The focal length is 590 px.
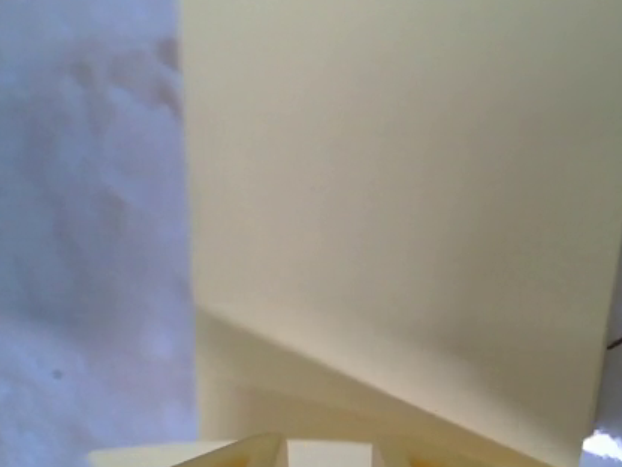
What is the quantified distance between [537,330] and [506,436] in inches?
0.88

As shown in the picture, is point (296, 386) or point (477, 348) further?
point (296, 386)

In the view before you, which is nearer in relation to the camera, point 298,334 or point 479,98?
point 479,98

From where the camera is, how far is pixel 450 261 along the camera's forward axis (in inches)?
4.29

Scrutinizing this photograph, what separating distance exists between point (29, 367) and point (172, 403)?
0.074 m

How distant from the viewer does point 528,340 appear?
103mm

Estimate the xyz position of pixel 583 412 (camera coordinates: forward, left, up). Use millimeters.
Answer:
(99, -47, -31)

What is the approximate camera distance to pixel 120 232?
16.4 cm

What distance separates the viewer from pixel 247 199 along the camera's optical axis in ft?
0.442

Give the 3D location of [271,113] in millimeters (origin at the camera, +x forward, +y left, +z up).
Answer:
(127, 8, 26)

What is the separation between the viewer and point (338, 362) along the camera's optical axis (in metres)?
0.128

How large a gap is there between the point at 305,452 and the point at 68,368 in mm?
95

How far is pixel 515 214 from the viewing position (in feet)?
0.330

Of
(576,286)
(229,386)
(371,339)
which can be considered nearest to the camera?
(576,286)

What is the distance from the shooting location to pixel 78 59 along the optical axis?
6.36 inches

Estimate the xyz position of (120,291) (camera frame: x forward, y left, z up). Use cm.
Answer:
(16.8, 5.4, -1.6)

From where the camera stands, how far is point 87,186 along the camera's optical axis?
169 millimetres

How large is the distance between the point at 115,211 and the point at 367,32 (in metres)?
0.089

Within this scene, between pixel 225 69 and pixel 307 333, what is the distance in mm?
62

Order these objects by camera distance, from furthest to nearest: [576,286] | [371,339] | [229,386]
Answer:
[229,386] → [371,339] → [576,286]

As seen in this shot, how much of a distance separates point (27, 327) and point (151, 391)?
0.063 metres

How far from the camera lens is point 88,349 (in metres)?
0.183

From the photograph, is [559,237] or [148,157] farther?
[148,157]
